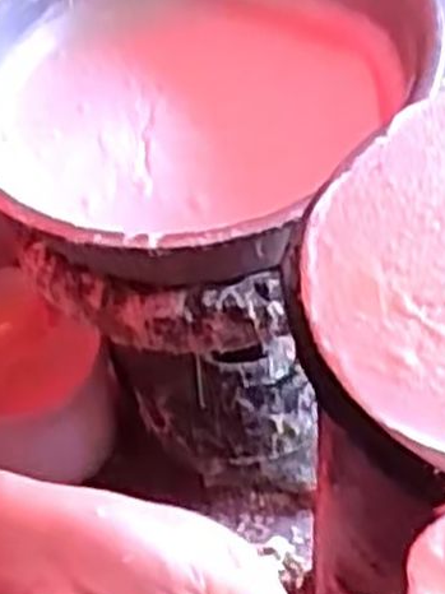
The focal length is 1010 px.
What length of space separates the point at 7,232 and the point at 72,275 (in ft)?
2.741

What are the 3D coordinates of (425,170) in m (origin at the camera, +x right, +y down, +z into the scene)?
(0.153, -0.095, 0.778)

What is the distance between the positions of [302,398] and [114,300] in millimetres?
397

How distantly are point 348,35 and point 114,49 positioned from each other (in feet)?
0.963

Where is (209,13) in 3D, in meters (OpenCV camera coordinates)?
(-0.017, -0.354, 1.304)

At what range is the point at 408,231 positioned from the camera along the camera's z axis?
28.85 inches

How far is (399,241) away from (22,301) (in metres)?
0.854

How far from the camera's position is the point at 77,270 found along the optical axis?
3.586ft

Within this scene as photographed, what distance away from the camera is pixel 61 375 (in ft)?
5.079

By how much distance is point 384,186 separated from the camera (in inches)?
30.30

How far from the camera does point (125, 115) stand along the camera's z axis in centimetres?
123.8

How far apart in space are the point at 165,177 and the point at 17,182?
0.177 m

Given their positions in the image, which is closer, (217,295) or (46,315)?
(217,295)

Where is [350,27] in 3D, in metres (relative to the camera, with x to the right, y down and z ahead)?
(0.154, -0.326, 1.267)

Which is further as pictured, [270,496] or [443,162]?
[270,496]

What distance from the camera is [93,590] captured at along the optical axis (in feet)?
1.094

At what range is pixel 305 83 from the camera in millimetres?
1313

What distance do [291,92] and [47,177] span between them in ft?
1.150

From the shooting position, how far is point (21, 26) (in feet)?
4.159

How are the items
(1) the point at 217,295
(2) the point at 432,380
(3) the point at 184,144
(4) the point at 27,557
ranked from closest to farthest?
(4) the point at 27,557, (2) the point at 432,380, (1) the point at 217,295, (3) the point at 184,144

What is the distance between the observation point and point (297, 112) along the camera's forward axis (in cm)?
134.1

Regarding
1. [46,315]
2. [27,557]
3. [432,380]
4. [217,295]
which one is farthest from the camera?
[46,315]

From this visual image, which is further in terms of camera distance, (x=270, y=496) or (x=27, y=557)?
(x=270, y=496)
